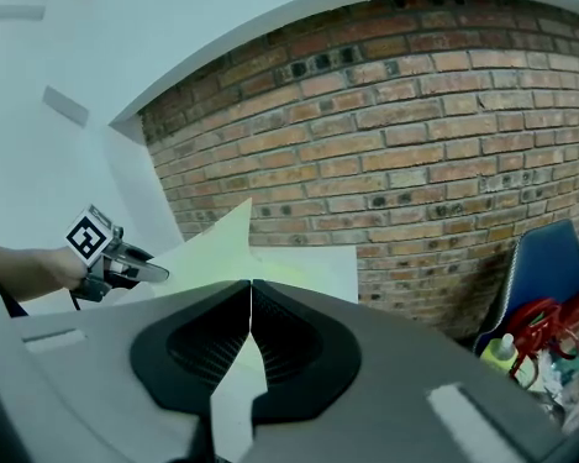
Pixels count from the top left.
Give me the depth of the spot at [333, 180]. I'd estimate 53.8 cm.
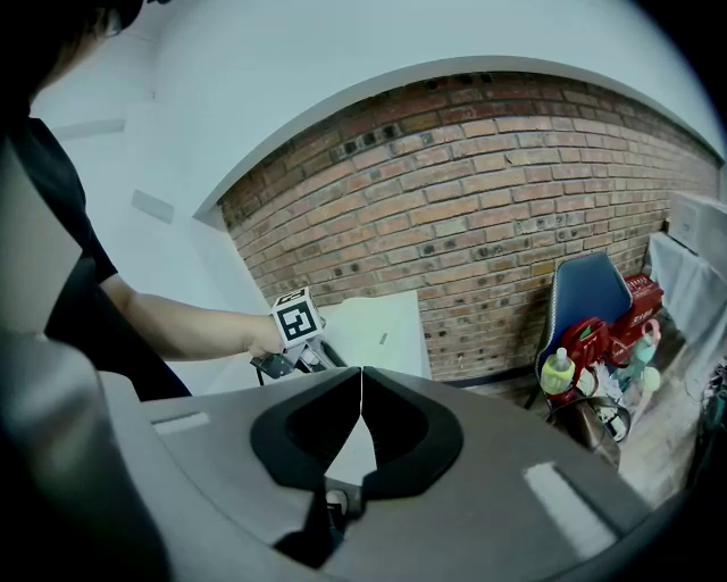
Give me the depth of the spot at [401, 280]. I'd estimate 66.2 cm.
